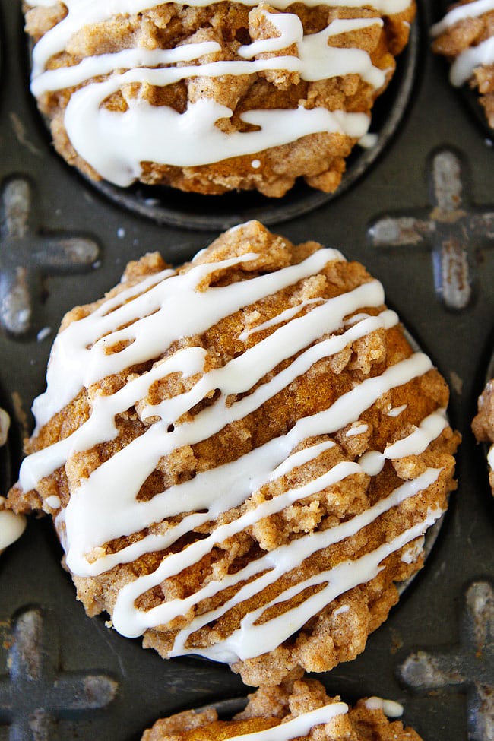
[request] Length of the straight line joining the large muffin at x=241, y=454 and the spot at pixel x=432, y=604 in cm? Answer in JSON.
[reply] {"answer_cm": 6}
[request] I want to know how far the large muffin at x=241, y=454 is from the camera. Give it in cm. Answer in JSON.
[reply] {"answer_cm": 21}
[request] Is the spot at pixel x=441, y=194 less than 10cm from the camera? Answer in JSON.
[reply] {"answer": false}
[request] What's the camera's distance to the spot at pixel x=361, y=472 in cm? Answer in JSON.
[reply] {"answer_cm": 21}
